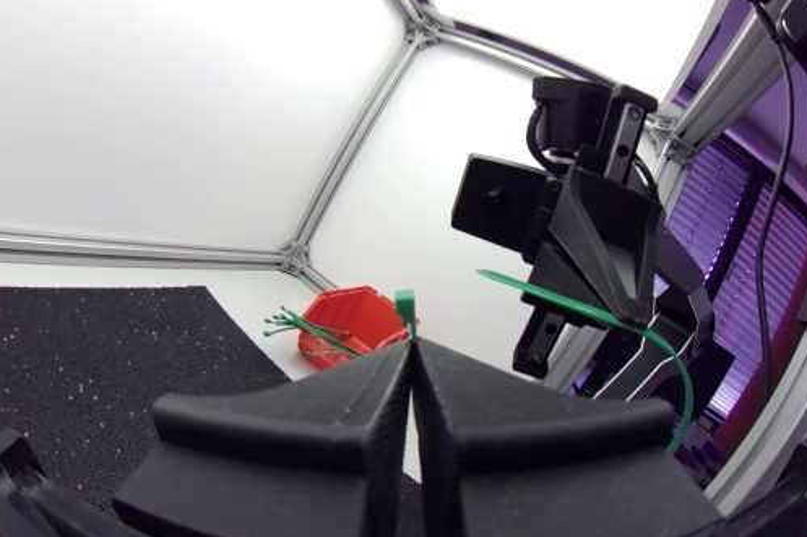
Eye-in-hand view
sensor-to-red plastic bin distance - 78.5 centimeters
